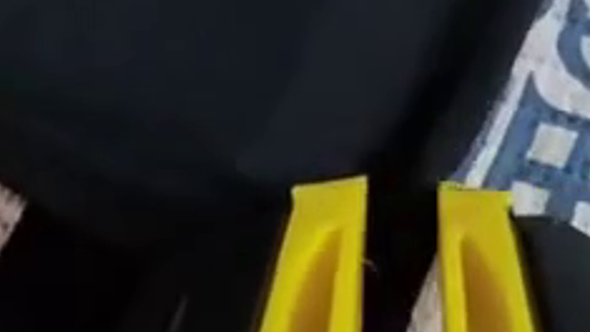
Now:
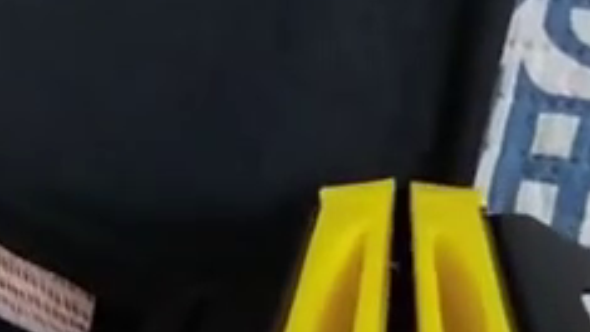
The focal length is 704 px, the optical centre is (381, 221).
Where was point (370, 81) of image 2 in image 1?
[390, 53]
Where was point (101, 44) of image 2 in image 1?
out of view
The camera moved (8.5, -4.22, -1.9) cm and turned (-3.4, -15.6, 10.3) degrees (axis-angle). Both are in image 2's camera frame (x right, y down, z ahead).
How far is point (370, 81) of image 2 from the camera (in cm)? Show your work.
Match in image 1: (390, 53)
Lens distortion: small
Corrected for the turn = (390, 53) rotated by (3.4, 15.6, -10.3) degrees = (552, -15)
Disparity in x = 552 - 370 = 182 px
Pixels from centre = 552 - 381 = 171 px
Depth = (focal length · move right - pixels from centre · move ahead) / disparity = (704 · 8.5 - 171 · (-1.9)) / 182 = (5984 - (-324.9)) / 182 = 6308.9 / 182 = 34.7 cm
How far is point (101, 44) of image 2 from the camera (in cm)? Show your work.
Match in image 1: out of view, so can't triangulate
Estimated depth ≈ 40.1 cm
